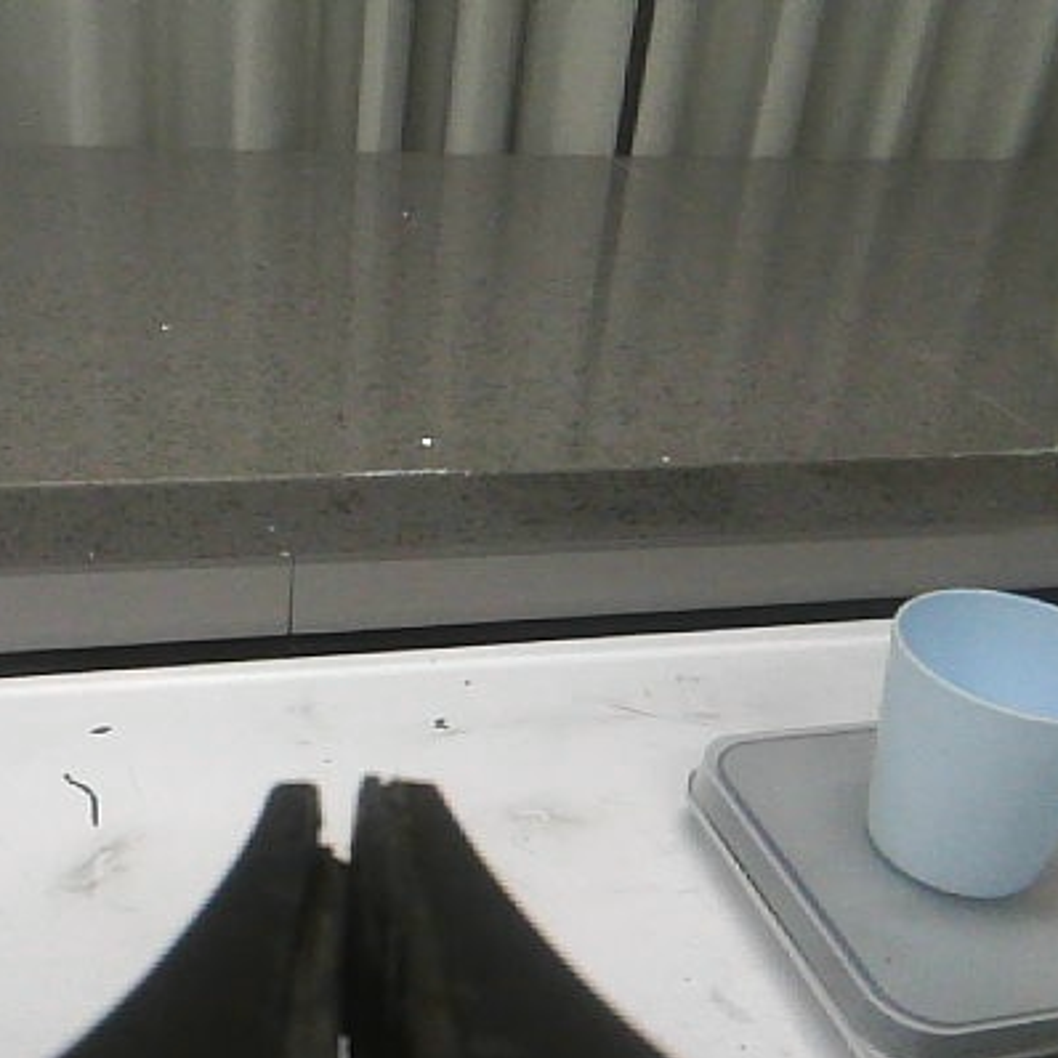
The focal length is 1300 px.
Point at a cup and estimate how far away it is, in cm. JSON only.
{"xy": [998, 740], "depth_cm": 39.3}
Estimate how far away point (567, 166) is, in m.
1.123
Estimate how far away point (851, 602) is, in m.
0.667
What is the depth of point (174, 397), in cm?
63.1
